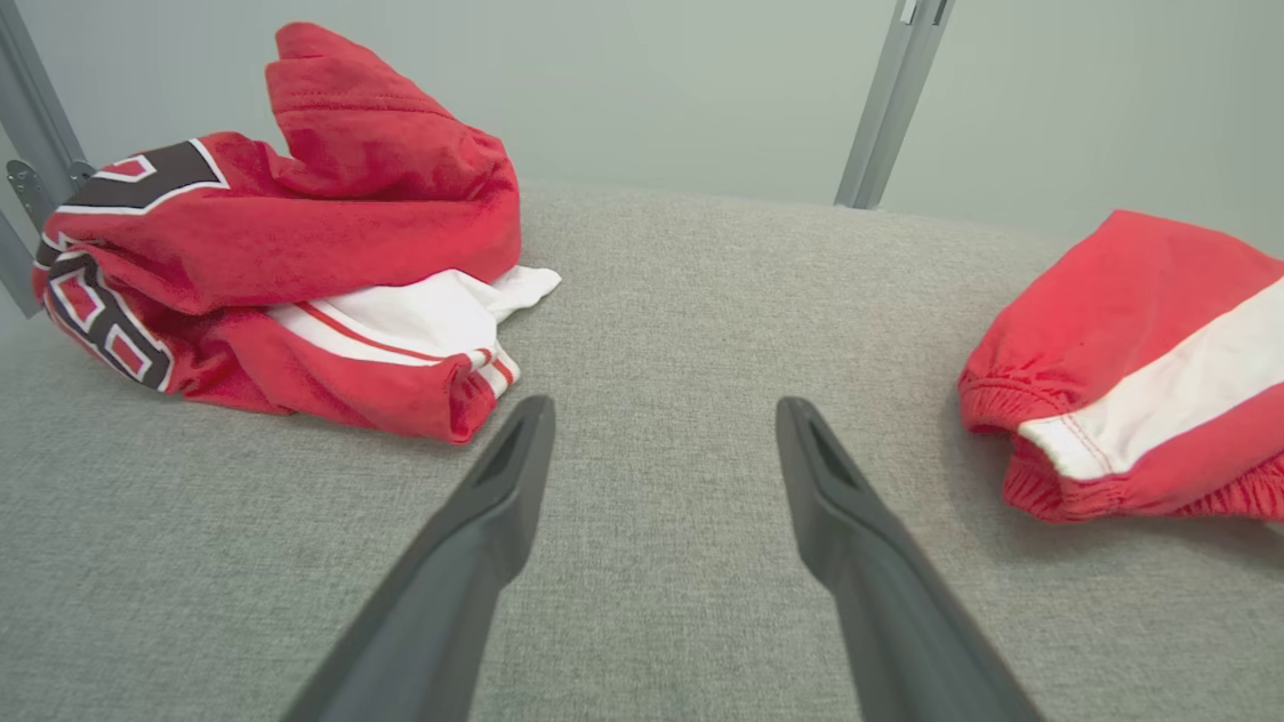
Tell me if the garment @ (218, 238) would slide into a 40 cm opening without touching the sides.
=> Yes
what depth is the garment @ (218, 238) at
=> Depth: 0.186 m.
